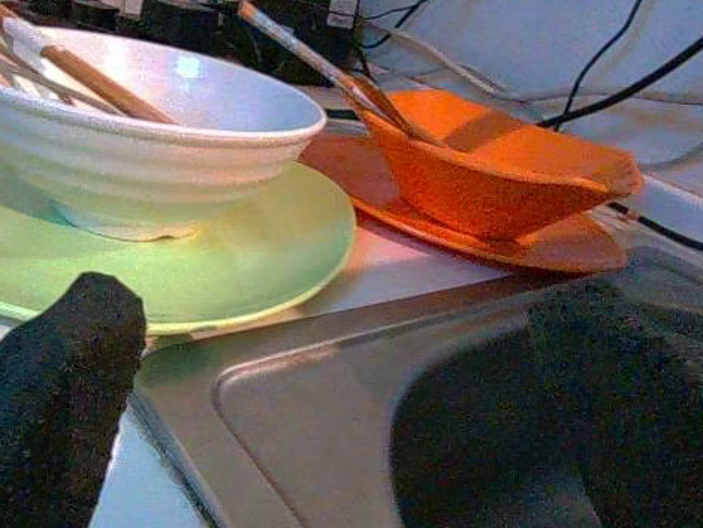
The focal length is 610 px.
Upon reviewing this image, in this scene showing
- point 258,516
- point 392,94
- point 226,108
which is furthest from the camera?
point 392,94

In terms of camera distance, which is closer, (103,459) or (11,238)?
(103,459)

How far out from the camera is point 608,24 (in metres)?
0.503

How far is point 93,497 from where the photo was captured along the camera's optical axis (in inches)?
3.01

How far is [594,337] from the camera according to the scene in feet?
0.292

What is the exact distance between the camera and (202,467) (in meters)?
0.159

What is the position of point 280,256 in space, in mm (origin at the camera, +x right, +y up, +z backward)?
(-32, 3, -263)

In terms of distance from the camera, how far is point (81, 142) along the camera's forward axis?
0.189m

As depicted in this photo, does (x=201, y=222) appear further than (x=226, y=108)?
No

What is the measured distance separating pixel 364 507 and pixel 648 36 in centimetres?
45.6

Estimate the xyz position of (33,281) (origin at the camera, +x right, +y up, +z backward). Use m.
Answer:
(-0.112, -0.006, -0.203)

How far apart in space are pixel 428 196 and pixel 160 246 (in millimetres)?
168

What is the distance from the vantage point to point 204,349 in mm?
204

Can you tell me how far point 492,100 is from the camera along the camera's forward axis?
0.591 meters

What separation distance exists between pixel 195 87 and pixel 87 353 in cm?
25.0

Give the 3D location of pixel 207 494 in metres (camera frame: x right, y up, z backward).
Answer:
(-0.037, -0.059, -0.152)

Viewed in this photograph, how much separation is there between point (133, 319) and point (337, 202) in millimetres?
235

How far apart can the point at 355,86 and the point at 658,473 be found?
0.308m

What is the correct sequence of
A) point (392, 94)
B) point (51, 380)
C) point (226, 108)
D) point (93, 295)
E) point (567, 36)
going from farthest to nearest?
point (567, 36)
point (392, 94)
point (226, 108)
point (93, 295)
point (51, 380)

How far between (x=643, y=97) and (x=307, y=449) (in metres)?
0.427

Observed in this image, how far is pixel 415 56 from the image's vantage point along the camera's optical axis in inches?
26.05

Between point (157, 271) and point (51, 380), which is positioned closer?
point (51, 380)

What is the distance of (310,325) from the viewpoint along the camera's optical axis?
0.781 feet
